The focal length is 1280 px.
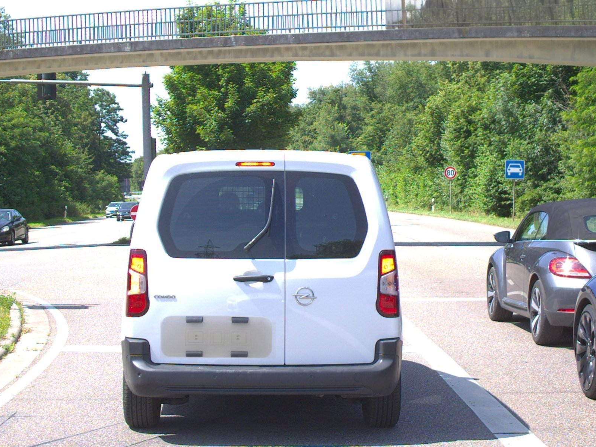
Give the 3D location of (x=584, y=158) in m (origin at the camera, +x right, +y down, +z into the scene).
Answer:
(10.95, -2.47, 48.88)

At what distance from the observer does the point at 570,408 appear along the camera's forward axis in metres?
9.28

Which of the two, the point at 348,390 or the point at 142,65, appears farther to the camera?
the point at 142,65

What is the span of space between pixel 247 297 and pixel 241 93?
41009mm

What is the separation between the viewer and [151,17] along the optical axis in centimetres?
3973

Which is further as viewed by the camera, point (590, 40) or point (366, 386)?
point (590, 40)

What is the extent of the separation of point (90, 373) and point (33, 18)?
1232 inches

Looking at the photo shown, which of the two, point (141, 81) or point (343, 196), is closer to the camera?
point (343, 196)

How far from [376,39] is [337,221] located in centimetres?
3011

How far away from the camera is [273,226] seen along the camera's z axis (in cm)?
930

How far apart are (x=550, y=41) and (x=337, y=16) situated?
625 centimetres

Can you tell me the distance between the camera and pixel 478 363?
11758mm

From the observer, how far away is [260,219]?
8807mm

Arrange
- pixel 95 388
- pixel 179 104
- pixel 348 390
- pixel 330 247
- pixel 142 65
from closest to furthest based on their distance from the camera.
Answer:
pixel 348 390 → pixel 330 247 → pixel 95 388 → pixel 142 65 → pixel 179 104

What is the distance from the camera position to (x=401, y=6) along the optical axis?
121 ft

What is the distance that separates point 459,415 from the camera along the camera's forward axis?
898 centimetres

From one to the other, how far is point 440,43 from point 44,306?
73.8 ft

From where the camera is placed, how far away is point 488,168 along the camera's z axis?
233ft

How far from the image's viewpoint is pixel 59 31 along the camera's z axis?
4349 cm

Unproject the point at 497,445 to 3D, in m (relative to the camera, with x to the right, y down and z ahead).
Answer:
(1.23, 1.35, 7.86)

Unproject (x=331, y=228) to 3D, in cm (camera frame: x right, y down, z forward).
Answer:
(24, 4, 899)

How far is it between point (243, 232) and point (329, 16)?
1174 inches

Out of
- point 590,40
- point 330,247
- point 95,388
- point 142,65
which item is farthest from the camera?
point 142,65
